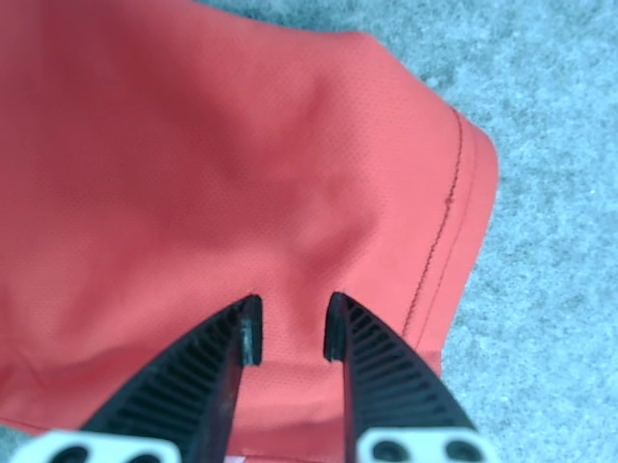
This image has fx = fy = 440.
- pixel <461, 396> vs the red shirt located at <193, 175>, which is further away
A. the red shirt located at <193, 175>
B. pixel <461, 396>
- B
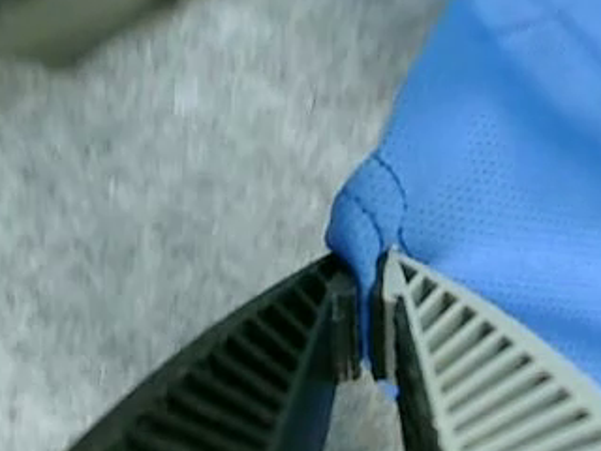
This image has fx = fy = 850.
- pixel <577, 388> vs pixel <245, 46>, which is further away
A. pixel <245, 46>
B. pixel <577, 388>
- A
